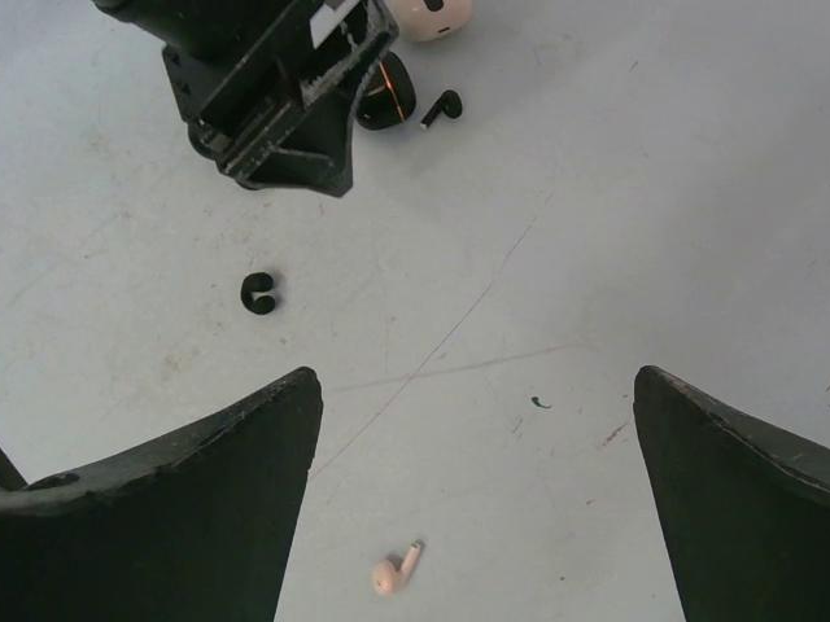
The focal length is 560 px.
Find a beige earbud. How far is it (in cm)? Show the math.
Location: (389, 579)
Endpoints: (374, 584), (416, 561)
Span in pixels = sqrt((416 - 374)^2 + (584 - 561)^2) = 48 px
True span: about 2.6 cm
Distance from the camera = focal length * true span / span in pixels = 560 * 2.6 / 48 = 30.3 cm
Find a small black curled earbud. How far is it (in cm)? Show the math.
Location: (260, 305)
Endpoints: (258, 272), (258, 314)
Span in pixels = 314 - 272 = 42 px
True span: about 2.6 cm
Distance from the camera = focal length * true span / span in pixels = 560 * 2.6 / 42 = 34.7 cm
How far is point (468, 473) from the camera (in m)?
0.325
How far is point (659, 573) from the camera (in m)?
0.309
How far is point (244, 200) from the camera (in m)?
0.371
